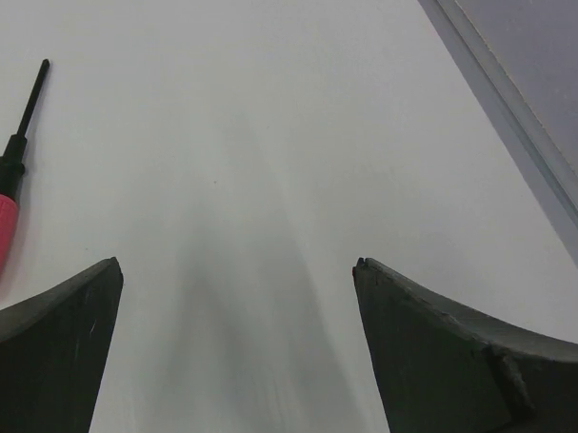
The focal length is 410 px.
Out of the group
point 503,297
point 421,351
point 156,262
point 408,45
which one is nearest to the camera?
point 421,351

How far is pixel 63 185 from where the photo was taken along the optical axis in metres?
0.216

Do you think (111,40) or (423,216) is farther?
(111,40)

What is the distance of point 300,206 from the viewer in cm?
23.4

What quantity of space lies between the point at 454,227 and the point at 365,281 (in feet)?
0.404

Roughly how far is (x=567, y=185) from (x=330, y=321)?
199 mm

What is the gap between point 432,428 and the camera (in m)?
0.094

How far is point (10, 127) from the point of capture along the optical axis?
22.6cm

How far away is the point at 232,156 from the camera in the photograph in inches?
9.48

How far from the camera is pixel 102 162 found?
0.226m

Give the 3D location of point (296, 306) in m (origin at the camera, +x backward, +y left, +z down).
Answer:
(-0.209, -0.003, 0.046)

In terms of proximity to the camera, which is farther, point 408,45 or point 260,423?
point 408,45

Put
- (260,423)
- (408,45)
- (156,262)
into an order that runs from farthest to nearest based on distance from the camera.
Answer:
(408,45) > (156,262) > (260,423)

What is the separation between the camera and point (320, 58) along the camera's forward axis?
28.6cm

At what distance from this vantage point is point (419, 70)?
295mm

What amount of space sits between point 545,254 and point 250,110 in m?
0.189

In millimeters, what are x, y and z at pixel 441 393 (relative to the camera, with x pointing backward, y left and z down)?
(-90, -32, 37)

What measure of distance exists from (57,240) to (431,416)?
0.621ft

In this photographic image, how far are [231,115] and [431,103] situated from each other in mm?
132

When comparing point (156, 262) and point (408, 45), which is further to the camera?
point (408, 45)

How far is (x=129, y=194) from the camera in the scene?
0.721ft

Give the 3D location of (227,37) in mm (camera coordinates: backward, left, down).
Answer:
(-282, 43, -124)

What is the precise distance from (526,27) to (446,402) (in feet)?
1.140
